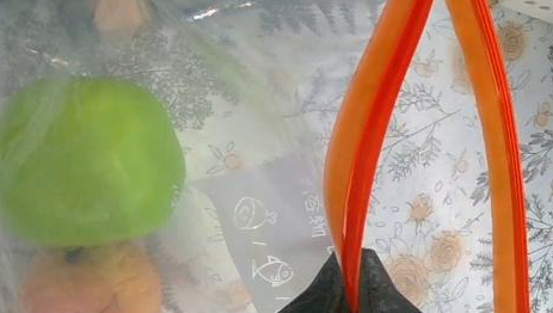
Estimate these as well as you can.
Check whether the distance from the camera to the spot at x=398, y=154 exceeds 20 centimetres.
Yes.
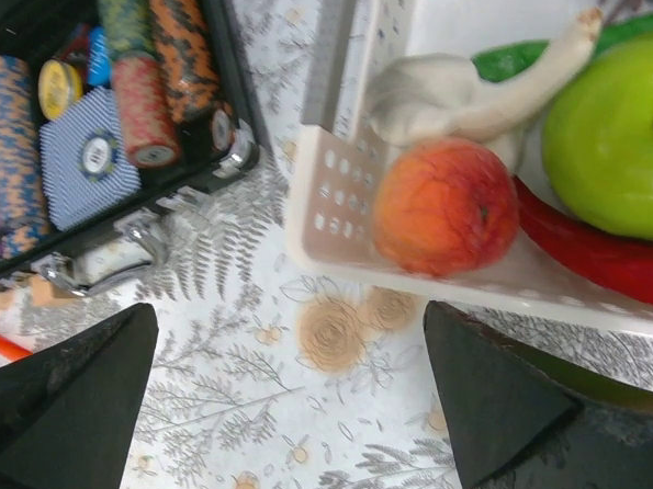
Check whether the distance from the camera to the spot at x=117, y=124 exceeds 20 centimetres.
Yes.
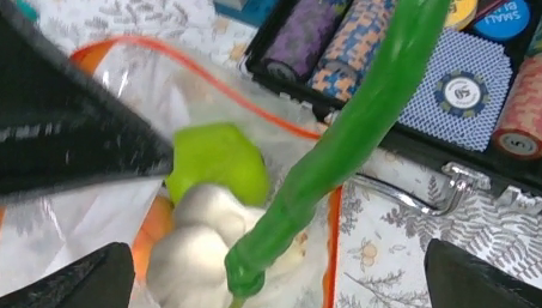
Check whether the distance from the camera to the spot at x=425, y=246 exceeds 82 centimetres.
No.
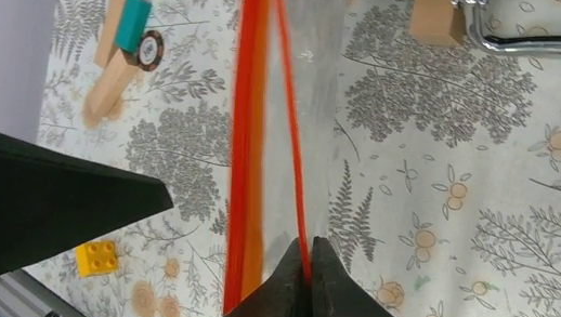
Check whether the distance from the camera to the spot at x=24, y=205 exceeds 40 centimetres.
No.
